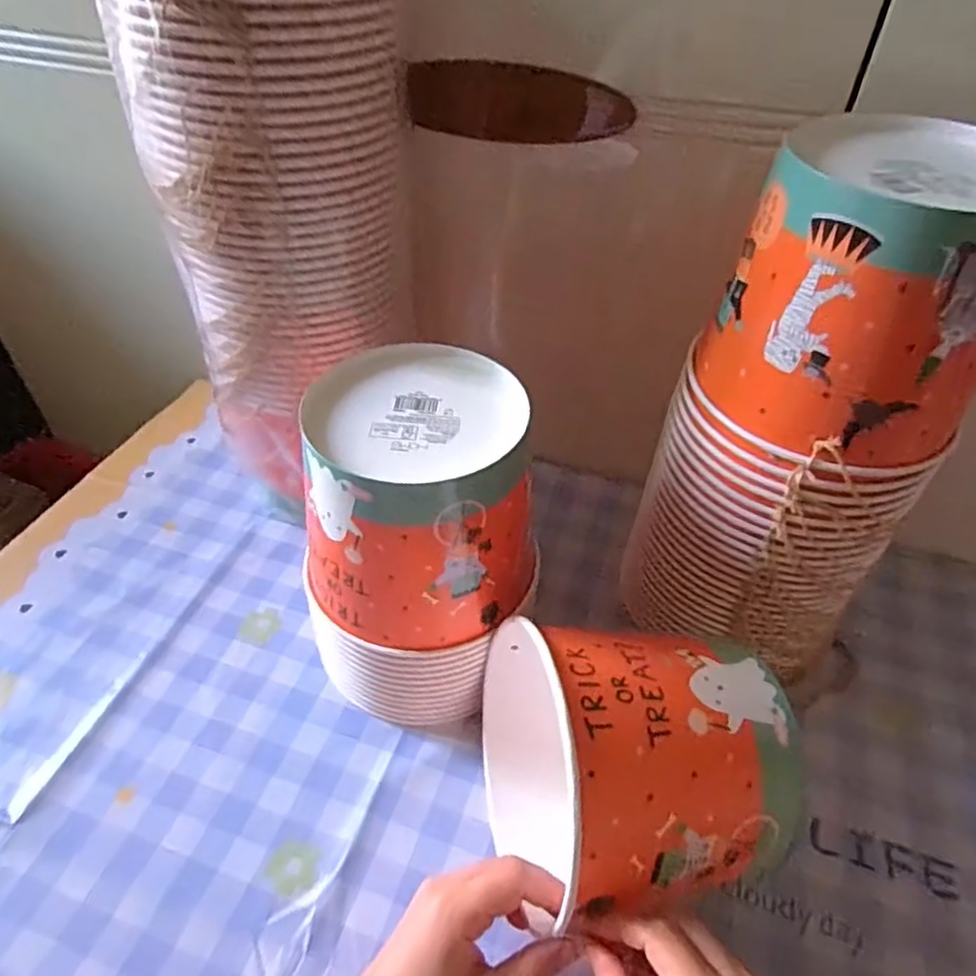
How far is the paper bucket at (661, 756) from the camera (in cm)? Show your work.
Endpoints: (482, 771), (802, 771)
Actual size ≈ 18.8 cm
Apparent size = 802 - 482 = 320 px
Focal length ≈ 670 px
Distance = focal length * actual size / apparent size = 670 * 18.8 / 320 = 39.4 cm
